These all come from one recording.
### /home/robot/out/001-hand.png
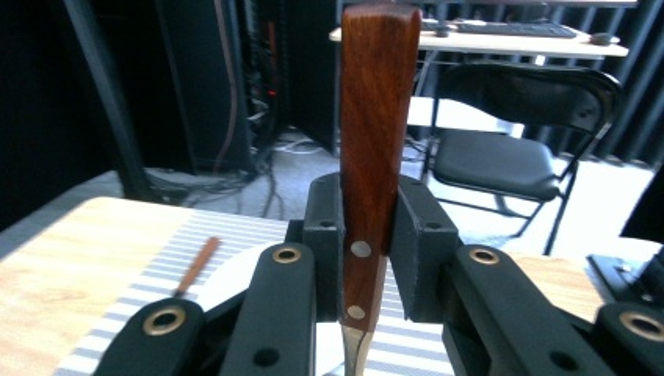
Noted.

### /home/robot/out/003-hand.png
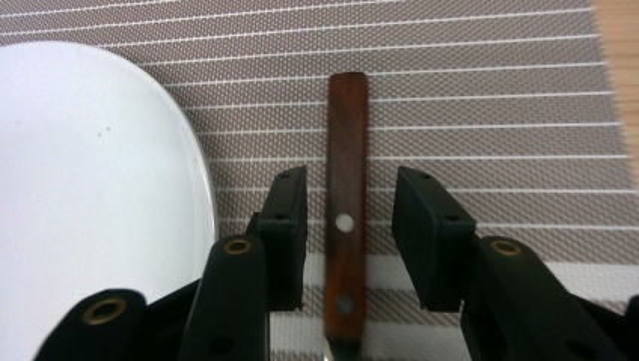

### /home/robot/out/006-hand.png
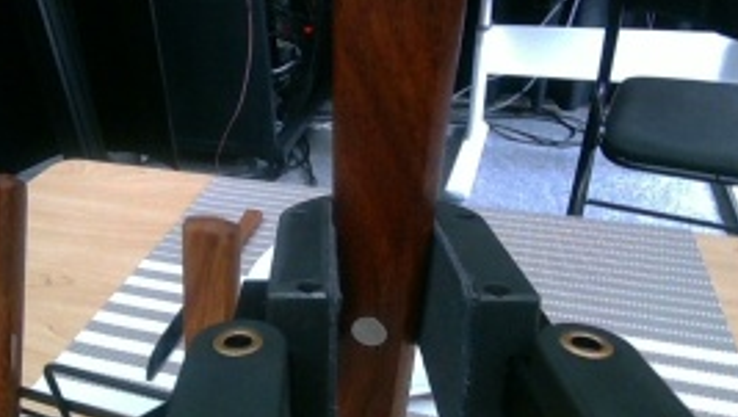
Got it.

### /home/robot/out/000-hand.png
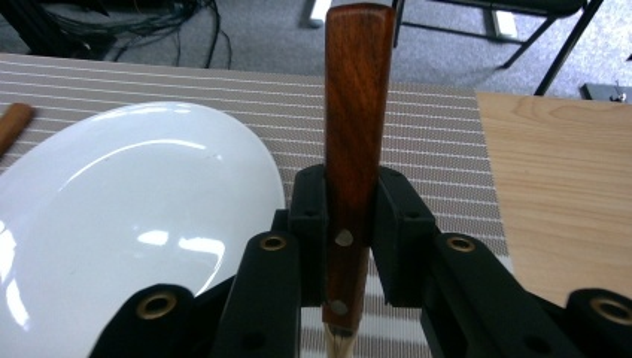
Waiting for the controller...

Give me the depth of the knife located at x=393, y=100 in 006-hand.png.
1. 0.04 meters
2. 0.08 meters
2.
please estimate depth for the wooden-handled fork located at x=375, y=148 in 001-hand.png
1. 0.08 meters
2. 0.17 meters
1.
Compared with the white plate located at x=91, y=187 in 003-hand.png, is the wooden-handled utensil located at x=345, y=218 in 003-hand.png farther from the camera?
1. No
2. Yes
1.
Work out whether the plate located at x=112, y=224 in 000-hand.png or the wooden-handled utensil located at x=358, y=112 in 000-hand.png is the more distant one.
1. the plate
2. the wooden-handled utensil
1.
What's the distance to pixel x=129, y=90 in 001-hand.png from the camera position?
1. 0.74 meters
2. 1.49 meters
2.
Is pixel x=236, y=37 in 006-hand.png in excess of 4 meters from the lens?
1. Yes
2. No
2.
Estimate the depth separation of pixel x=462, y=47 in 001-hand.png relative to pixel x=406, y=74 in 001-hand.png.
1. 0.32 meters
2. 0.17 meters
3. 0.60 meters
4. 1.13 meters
4.
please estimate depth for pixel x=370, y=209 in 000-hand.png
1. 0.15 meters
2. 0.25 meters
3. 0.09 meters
3.
